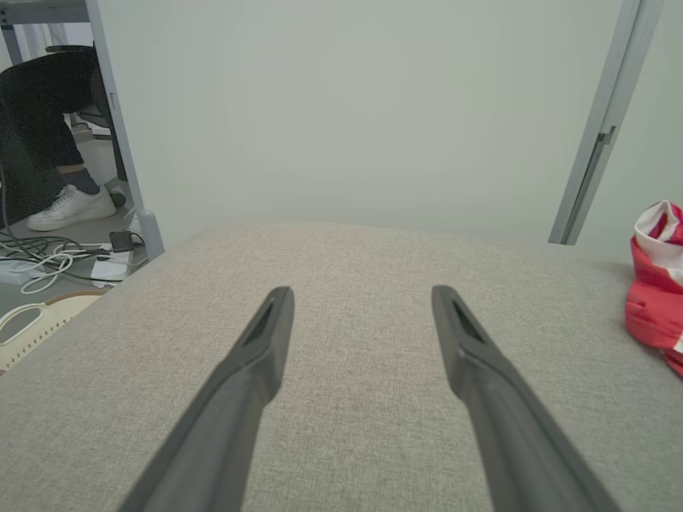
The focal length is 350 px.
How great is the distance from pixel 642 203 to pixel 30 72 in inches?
69.37

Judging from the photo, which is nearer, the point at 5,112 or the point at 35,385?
the point at 35,385

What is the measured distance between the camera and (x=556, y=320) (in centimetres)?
30.5

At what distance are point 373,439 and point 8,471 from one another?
21.8 centimetres

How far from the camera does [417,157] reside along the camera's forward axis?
714 millimetres

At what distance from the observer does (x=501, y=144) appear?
0.67 meters

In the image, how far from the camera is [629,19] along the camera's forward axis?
0.53 m

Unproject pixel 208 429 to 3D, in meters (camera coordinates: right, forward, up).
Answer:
(-0.024, 0.066, -0.032)

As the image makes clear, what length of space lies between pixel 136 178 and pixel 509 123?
83.6 centimetres

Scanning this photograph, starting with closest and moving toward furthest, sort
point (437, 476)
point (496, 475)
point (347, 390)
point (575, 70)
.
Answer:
point (496, 475), point (437, 476), point (347, 390), point (575, 70)

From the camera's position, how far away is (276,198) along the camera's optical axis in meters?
0.82

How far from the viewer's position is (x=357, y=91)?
0.67m

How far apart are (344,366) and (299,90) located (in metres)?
0.60

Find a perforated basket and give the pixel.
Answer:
[21, 335]

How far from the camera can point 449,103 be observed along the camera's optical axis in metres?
0.66

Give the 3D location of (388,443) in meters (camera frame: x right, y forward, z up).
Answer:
(0.029, 0.214, -0.114)

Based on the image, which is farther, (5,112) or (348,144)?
(5,112)

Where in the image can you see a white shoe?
(69, 207)

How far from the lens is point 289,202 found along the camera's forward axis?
816 millimetres
